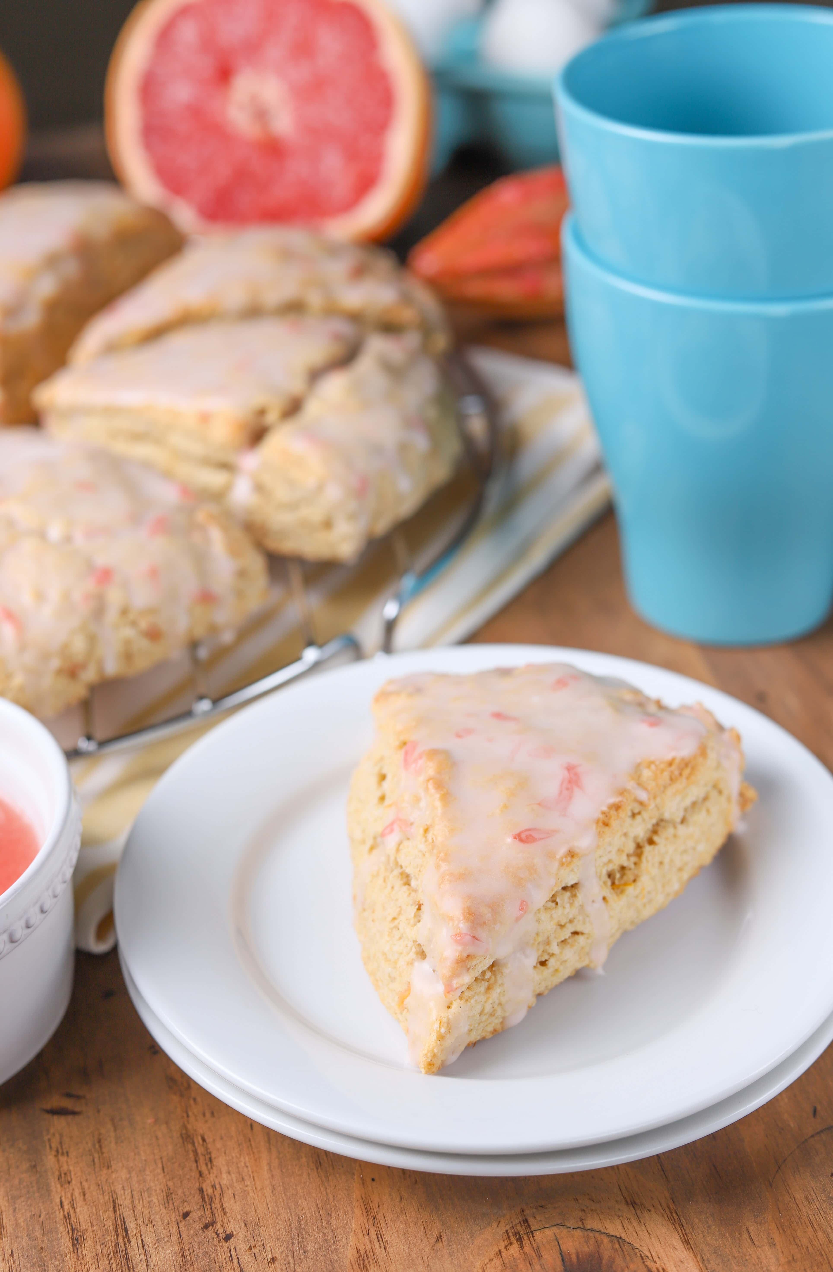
The real width of the triangular scone @ (x=524, y=836) is roughly 93 millimeters.
The triangular scone @ (x=524, y=836) sits 387 millimeters from the camera.
